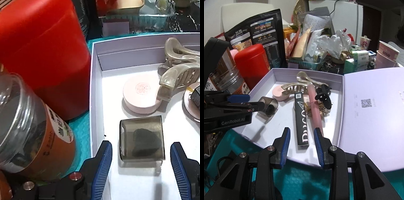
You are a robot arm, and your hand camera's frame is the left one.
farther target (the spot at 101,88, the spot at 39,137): The spot at 101,88
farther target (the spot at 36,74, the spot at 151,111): The spot at 151,111
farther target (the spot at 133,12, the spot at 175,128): The spot at 133,12
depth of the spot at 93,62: 19 centimeters
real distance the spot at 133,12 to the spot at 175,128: 20 centimeters
